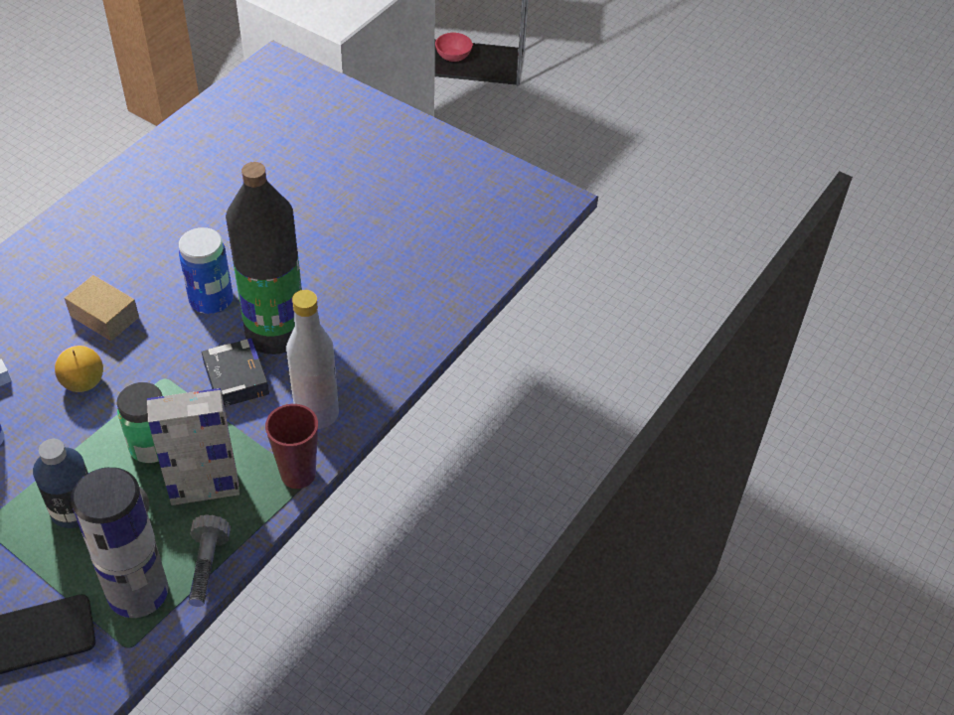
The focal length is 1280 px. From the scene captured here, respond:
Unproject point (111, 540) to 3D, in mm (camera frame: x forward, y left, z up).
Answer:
(1413, 403, -202)

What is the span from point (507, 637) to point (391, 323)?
0.681 metres

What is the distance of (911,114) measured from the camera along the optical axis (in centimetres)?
351.4

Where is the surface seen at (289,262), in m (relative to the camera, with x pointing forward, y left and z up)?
(1.706, 0.249, 0.126)

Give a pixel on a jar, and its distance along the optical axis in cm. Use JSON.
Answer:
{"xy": [205, 270], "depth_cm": 179.2}

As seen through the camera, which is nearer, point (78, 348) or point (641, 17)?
point (78, 348)

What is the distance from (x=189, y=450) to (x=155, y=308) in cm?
37.0

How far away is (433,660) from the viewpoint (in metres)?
2.435

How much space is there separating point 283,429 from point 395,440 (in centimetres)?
111.5

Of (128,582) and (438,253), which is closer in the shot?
(128,582)

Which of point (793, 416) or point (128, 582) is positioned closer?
point (128, 582)

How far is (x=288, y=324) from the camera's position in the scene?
5.861 ft

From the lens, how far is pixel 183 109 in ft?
7.074

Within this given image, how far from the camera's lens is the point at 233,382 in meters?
1.752

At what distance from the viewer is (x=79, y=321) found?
1.847 metres

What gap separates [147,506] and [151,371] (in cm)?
25.0

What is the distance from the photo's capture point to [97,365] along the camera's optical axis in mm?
1746

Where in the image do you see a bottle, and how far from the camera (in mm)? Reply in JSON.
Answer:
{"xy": [59, 480], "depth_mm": 1557}

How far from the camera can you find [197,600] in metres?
1.535
